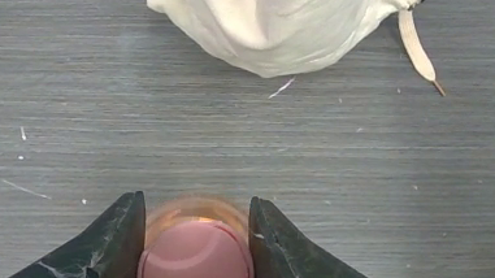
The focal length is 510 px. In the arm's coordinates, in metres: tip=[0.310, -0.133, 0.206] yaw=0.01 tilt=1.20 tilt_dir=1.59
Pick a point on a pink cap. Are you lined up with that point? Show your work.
Pink cap: pixel (196, 268)
Going straight down, the gripper lands at: (198, 266)
Gap right in the image ≈ 0.001 m
Gap up in the image ≈ -0.020 m
Image right, in the arm's axes = (cos(yaw), sin(yaw)) = (cos(0.01), sin(0.01)) = (1.000, 0.010)
Image up, in the arm's axes = (-sin(yaw), cos(yaw)) = (-0.010, 1.000)
Move = gap right × image right + gap up × image up = 0.001 × (1.000, 0.010) + (-0.020) × (-0.010, 1.000) = (0.001, -0.020) m
Target = tip + move = (0.310, -0.133) + (0.001, -0.020) = (0.311, -0.153) m
Length of the move = √(0.001² + (-0.020)²) = 0.02002 m
Lined up (within 0.02 m)? 0.02002 ≥ 0.02, so no
